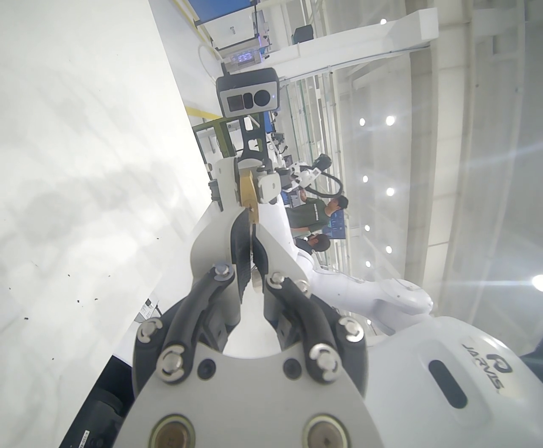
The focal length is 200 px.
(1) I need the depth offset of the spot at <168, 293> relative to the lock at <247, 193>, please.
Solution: ~1.22 meters
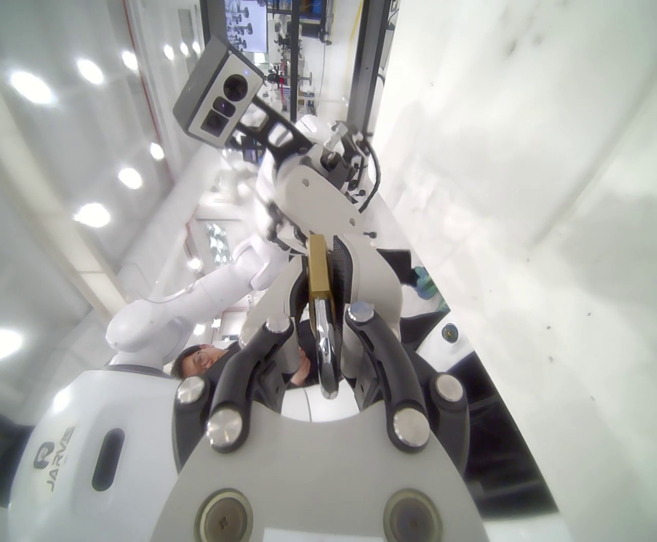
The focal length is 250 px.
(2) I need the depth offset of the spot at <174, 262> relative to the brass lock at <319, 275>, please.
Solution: ~4.14 meters
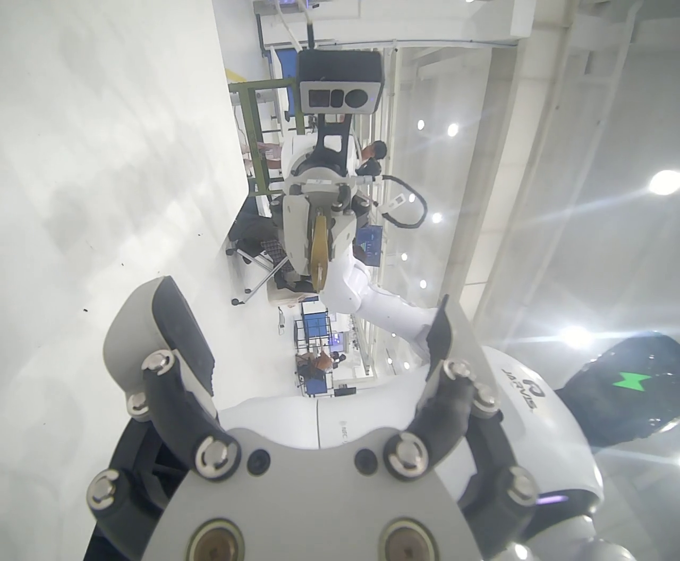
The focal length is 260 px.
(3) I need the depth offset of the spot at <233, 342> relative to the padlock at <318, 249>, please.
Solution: ~2.18 meters
